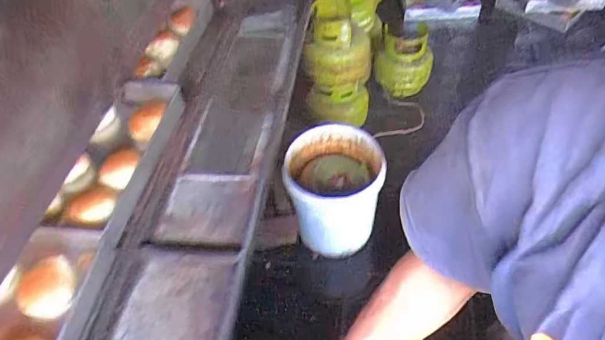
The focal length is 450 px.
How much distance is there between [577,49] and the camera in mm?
1988

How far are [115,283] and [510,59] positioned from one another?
1.98 metres

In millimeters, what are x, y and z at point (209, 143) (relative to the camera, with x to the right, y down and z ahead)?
(-267, -78, 1305)

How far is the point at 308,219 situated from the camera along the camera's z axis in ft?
4.53

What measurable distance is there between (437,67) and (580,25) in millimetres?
795

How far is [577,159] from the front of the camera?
210 mm

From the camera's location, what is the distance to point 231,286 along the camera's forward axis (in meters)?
0.81

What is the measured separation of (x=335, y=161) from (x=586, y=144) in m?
1.29

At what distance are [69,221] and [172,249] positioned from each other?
20.5 centimetres

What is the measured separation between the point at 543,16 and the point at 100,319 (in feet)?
7.18

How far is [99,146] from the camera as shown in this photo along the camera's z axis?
1084mm

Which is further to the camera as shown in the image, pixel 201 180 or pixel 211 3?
pixel 211 3

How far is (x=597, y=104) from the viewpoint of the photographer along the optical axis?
204mm

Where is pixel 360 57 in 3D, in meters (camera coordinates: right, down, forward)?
(0.205, -0.402, 1.608)

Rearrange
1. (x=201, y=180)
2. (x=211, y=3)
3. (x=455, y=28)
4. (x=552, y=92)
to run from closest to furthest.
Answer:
(x=552, y=92) → (x=201, y=180) → (x=211, y=3) → (x=455, y=28)

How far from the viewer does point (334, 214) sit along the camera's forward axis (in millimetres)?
1374

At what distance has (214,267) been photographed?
82.5cm

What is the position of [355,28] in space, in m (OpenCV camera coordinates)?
(0.175, -0.463, 1.477)

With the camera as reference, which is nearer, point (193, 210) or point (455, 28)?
point (193, 210)

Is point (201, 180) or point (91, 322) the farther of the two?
point (201, 180)

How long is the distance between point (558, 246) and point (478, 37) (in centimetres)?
220.9

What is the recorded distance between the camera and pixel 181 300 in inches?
31.88

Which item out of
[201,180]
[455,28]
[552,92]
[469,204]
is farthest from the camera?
[455,28]
